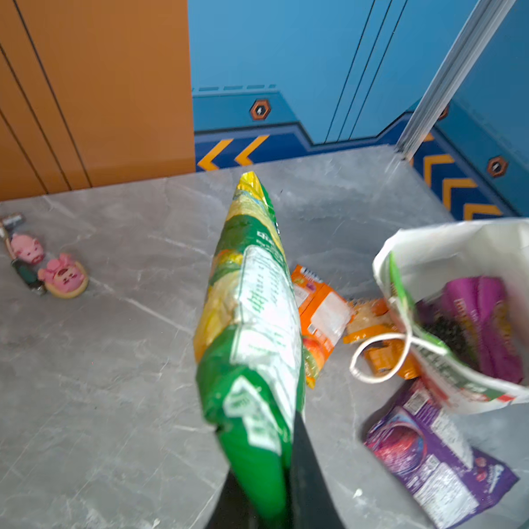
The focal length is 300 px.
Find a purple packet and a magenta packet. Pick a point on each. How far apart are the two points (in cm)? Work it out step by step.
Purple packet: pixel (453, 478), depth ≈ 37.5 cm
Magenta packet: pixel (474, 298), depth ≈ 37.9 cm
Offset across the image ≈ 21.4 cm
Depth offset = 37.9 - 37.5 = 0.4 cm
Straight-line distance = sqrt(offset across the image^2 + depth offset^2) = sqrt(21.4^2 + 0.4^2) = 21.4 cm
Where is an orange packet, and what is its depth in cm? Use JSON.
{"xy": [327, 313], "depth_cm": 47.4}
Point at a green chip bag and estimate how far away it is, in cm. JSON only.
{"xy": [247, 340], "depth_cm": 7.3}
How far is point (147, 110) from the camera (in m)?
0.509
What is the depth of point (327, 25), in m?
0.518
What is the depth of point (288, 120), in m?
0.644
